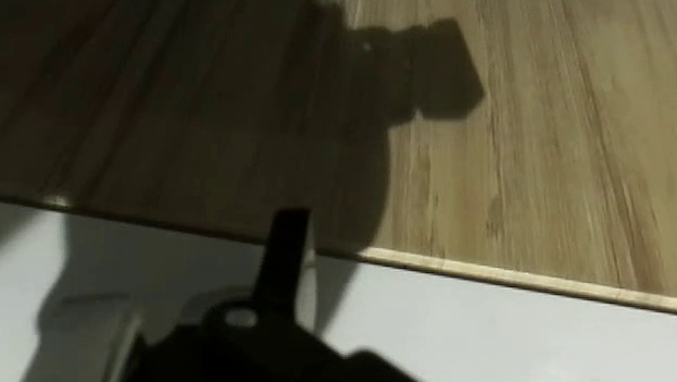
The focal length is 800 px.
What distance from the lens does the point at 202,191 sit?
1.157 ft

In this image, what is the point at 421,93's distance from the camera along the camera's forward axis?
427mm

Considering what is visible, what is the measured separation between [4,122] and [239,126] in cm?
10.3

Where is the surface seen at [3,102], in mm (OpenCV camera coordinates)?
(-153, -41, 377)

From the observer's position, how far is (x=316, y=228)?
0.346 metres

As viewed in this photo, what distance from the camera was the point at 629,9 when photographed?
532mm

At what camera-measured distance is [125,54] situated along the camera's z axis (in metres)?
0.416

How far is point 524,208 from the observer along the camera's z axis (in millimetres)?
371

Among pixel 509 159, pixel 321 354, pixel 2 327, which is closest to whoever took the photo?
pixel 321 354

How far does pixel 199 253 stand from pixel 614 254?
0.184 meters

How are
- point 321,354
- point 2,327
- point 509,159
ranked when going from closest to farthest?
point 321,354
point 2,327
point 509,159

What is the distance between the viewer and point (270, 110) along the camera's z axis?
399mm

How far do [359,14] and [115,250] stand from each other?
22.4cm

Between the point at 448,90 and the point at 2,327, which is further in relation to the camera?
the point at 448,90

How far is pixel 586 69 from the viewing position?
46.8 centimetres

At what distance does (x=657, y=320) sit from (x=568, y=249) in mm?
48

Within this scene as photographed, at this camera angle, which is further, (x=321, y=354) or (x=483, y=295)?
(x=483, y=295)

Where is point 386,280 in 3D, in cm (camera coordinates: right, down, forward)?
(2.0, 3.7, 33.1)

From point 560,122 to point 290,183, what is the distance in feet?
0.516

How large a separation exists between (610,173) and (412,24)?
0.154 m

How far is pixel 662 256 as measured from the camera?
35.9cm

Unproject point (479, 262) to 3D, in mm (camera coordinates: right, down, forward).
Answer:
(61, 31, 343)

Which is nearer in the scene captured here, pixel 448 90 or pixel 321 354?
pixel 321 354
